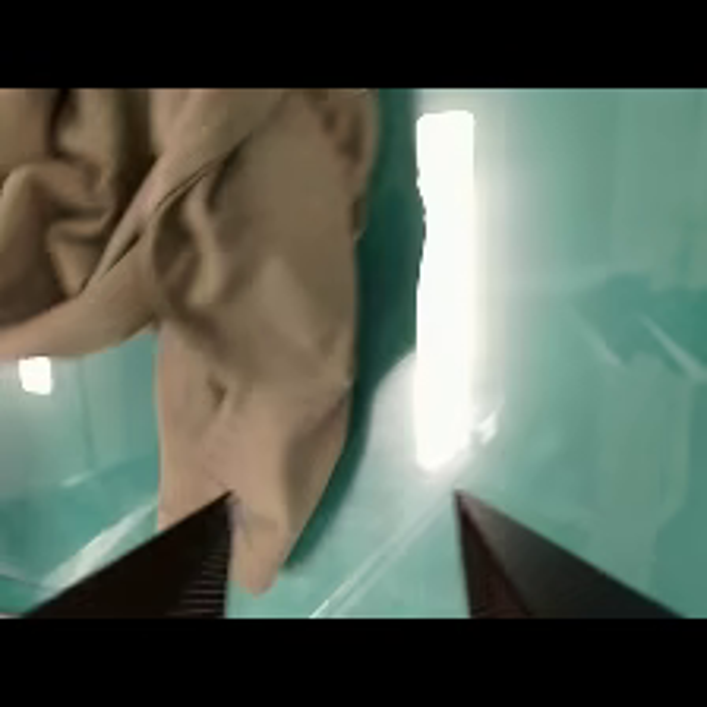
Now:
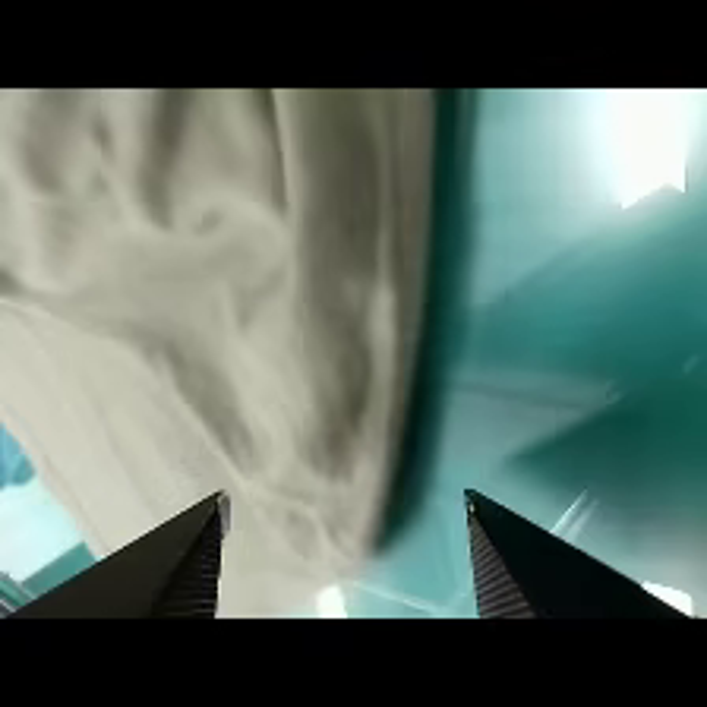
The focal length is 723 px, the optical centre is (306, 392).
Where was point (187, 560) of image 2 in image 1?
on the gripper
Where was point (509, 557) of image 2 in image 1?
on the gripper
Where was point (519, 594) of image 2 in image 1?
on the gripper
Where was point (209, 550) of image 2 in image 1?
on the gripper
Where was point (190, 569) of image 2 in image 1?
on the gripper
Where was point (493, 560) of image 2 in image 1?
on the gripper
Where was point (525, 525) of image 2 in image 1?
on the gripper
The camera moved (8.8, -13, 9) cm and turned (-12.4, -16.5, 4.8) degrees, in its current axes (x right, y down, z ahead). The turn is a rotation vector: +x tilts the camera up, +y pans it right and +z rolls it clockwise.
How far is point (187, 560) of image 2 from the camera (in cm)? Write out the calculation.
In image 1: it moves with the camera, so can't triangulate
Estimated depth ≈ 16.2 cm
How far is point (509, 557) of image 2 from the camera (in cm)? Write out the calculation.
In image 1: it moves with the camera, so can't triangulate
Estimated depth ≈ 15.7 cm
